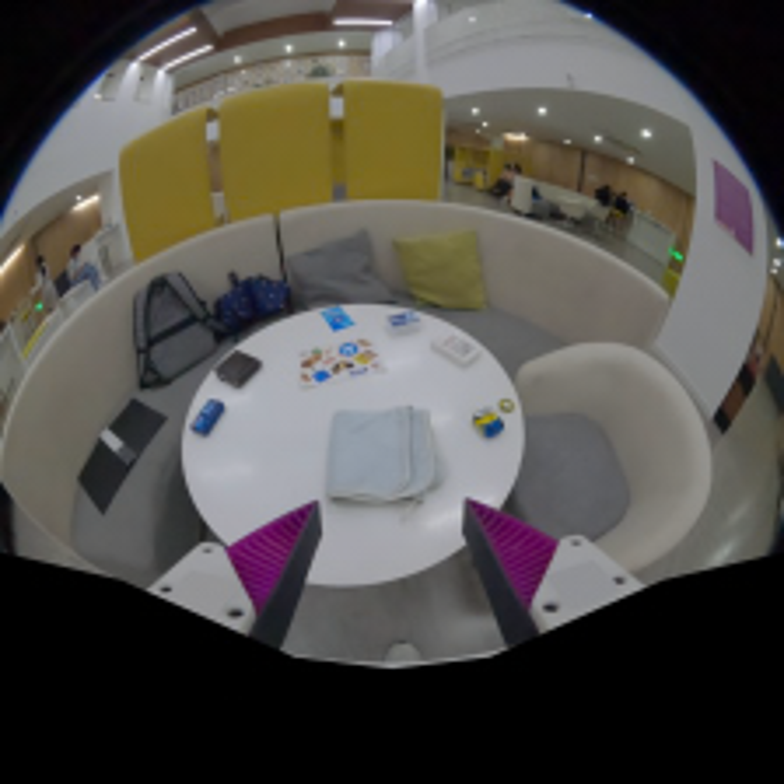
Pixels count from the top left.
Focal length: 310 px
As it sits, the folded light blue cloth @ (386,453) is thirty-three millimetres tall.
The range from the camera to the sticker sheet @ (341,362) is seven hundred ninety-seven millimetres.
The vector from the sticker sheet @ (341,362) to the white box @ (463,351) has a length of three hundred twenty-five millimetres.
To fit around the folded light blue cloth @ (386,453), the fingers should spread one hundred ninety-five millimetres.
